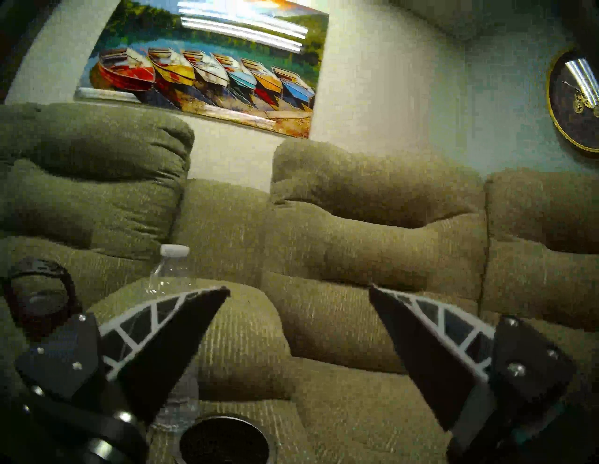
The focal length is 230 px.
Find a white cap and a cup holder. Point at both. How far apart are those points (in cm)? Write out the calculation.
White cap: at (169, 250), depth ≈ 21.8 cm
Cup holder: at (221, 439), depth ≈ 21.4 cm
Gap in the image plane ≈ 22.0 cm
Depth gap = 21.8 − 21.4 = 0.4 cm
Distance = √(gap in the image plane² + depth gap²) = √(22.0² + 0.4²) = 22.0 cm
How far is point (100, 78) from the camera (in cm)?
86.0
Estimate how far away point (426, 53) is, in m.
1.314
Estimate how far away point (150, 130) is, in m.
0.606
